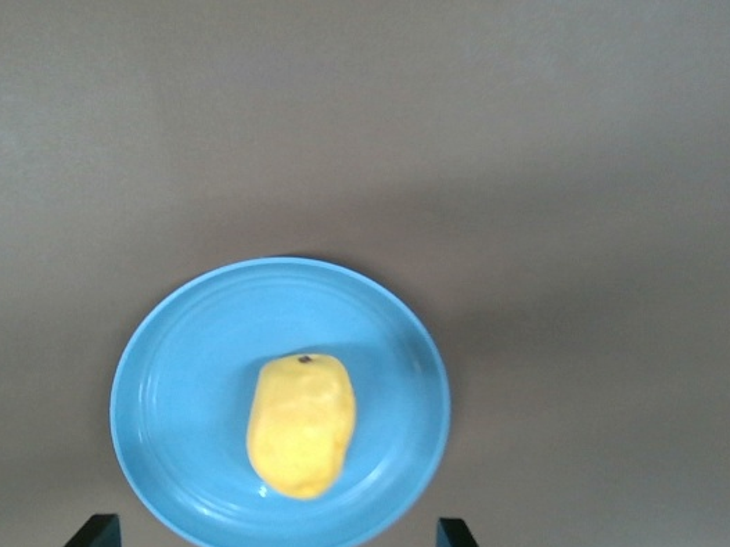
estimated depth of the plate ... 13 inches
the potato width ... 2 inches
the potato measured length ... 3 inches
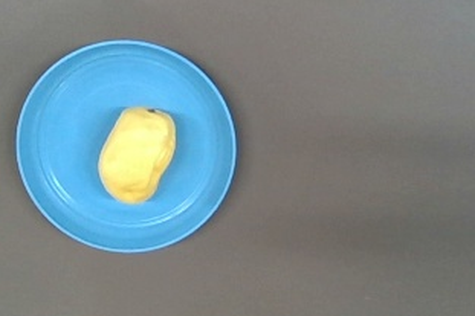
estimated depth of the light-blue plate ... 22 inches
